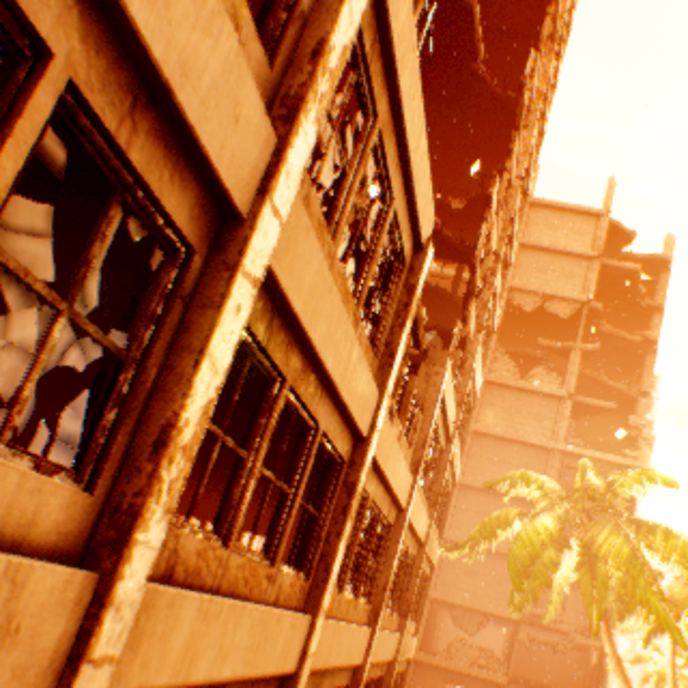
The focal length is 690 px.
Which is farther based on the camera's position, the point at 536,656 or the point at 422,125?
the point at 536,656

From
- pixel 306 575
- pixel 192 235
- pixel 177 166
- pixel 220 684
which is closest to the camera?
pixel 177 166

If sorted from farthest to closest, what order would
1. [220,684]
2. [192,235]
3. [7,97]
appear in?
[220,684] → [192,235] → [7,97]

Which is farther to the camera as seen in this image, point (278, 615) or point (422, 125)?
point (422, 125)

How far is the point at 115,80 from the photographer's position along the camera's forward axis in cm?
350

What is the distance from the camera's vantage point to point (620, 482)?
20.9m

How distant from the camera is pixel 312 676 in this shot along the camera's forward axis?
9.51 m

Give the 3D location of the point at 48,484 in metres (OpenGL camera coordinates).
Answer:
(-1.41, -0.71, -3.55)

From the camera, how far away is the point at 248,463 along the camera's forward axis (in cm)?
602

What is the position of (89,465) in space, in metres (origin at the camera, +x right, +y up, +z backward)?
(-1.35, -0.68, -3.93)

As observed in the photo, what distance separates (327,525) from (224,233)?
503 centimetres

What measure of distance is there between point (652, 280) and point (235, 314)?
1863 inches

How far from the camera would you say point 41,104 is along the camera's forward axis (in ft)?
10.2

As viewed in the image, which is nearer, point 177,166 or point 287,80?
point 177,166

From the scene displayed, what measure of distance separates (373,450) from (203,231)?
216 inches

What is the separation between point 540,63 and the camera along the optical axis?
73.9 ft

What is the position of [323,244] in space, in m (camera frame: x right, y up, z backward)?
(-0.14, 0.89, -6.57)

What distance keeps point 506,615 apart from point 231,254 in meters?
33.2

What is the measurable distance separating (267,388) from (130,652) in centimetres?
253

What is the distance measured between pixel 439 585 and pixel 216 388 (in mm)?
33211

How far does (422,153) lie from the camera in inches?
354

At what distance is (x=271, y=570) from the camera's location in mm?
6968

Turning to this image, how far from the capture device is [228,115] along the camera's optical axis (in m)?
4.28
